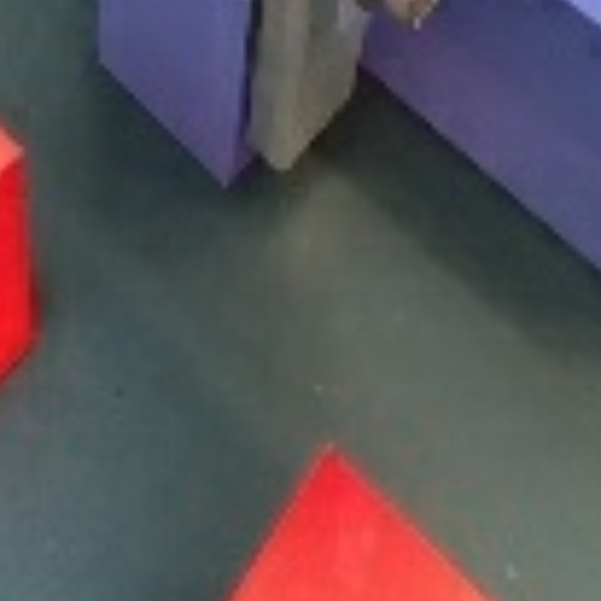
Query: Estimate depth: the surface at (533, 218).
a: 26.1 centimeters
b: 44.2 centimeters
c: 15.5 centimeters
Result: c
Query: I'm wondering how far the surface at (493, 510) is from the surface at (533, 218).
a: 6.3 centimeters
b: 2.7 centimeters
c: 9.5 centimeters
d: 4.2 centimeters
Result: d
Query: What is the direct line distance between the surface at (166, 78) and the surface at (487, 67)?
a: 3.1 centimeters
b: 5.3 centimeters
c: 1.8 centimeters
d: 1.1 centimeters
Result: b
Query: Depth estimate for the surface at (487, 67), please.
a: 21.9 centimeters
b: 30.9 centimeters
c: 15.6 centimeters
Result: c
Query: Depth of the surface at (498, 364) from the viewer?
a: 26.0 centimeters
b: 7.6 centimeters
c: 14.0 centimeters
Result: c
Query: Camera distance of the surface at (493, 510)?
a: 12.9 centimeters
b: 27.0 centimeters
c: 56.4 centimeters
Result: a
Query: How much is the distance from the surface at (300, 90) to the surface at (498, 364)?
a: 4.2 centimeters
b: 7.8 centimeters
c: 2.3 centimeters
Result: a
